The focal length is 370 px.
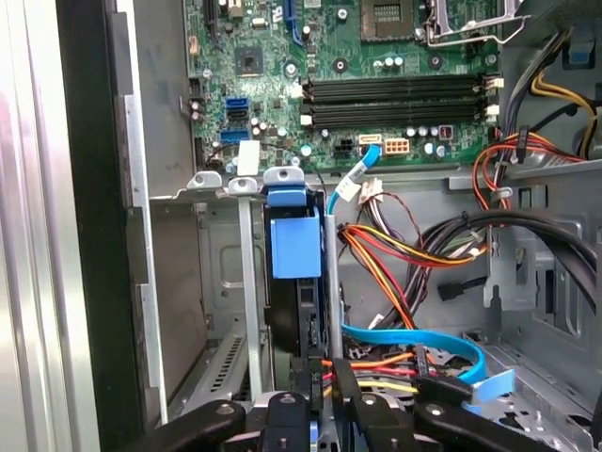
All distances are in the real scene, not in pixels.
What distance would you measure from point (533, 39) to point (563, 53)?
0.034 m

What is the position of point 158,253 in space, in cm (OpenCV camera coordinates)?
(-8.5, 1.3, 22.1)

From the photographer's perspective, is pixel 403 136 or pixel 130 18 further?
pixel 403 136

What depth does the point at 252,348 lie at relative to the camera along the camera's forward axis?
16.9cm

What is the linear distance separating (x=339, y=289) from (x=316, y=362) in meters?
0.040

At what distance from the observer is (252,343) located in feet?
0.553

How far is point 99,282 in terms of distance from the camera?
0.481ft

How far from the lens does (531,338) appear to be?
27.0cm

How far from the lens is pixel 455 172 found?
1.006ft

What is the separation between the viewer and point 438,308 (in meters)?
0.322

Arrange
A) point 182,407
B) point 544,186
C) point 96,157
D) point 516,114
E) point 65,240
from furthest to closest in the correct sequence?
1. point 65,240
2. point 516,114
3. point 544,186
4. point 182,407
5. point 96,157

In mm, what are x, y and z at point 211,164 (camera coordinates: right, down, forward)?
(-71, -53, 295)

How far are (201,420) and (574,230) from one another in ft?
0.749

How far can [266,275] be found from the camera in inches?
6.55

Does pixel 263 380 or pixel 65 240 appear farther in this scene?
pixel 65 240

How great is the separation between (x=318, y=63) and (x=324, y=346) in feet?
0.721

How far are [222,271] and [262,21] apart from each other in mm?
204

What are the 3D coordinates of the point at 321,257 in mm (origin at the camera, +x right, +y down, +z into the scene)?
(9, 12, 166)

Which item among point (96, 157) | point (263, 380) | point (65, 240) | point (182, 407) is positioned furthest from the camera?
point (65, 240)

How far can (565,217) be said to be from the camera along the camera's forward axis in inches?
8.95

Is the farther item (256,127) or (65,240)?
(65,240)

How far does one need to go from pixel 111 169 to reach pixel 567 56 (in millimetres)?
350

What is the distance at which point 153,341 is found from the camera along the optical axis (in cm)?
15.5
